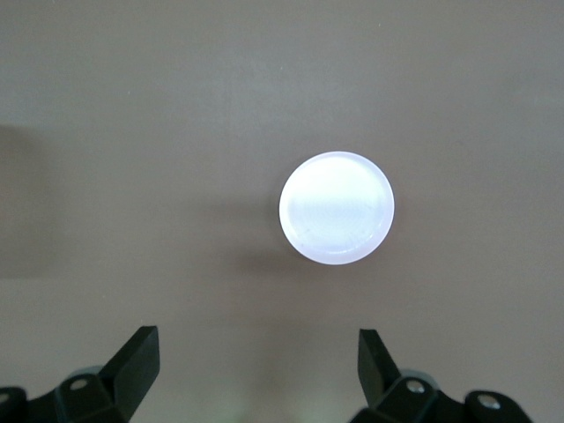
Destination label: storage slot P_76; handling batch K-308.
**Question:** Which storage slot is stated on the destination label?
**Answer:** Storage slot P_76.

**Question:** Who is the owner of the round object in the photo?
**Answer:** The photo cannot show that.

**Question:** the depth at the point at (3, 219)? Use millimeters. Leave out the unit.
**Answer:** 571

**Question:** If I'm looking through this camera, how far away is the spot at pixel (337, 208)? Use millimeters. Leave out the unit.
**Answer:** 563

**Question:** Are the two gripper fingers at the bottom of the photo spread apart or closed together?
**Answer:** The two gripper fingers are spread apart.

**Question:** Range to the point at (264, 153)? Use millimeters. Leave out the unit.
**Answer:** 551

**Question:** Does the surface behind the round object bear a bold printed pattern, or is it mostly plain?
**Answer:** The surface is mostly plain, with only soft shadows and faint variations in tone.

